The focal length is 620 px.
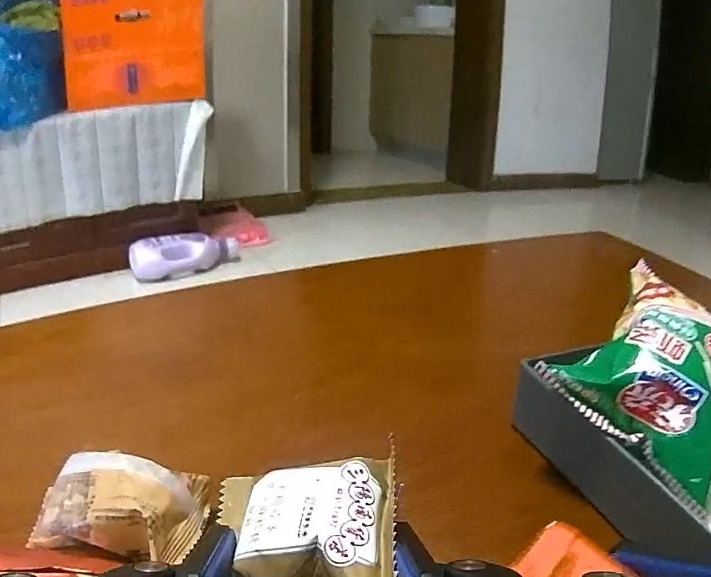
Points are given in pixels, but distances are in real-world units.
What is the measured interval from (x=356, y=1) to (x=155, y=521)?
391.5cm

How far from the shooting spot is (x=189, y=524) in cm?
24.1

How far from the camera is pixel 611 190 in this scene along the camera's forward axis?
3368mm

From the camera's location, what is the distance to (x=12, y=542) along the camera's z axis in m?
0.248

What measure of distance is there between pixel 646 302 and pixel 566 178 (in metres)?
3.203

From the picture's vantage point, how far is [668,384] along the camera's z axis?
0.879 ft

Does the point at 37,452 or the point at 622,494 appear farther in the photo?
the point at 37,452

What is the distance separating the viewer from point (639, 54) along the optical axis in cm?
327.4

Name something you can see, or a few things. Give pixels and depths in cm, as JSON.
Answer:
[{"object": "dark grey tray", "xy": [574, 440], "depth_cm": 30.1}, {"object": "brown table", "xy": [214, 368], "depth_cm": 41.1}, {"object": "tan packet", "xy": [120, 501], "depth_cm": 22.6}, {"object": "green snack bag", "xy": [667, 402], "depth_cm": 27.1}, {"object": "gold-and-white snack packet", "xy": [316, 534], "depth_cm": 12.6}]

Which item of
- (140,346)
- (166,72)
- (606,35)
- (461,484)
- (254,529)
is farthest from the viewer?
(606,35)

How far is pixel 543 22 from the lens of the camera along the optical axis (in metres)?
2.852

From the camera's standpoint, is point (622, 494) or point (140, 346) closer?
point (622, 494)

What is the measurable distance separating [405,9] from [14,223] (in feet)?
9.881

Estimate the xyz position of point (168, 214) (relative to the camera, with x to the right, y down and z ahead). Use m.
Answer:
(-0.571, -0.240, 1.874)

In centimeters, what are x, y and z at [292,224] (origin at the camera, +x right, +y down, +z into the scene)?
(-23.3, -24.2, 234.0)

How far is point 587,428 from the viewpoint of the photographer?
0.292 meters

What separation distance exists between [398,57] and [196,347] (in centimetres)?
349.5

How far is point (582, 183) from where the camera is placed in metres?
3.376
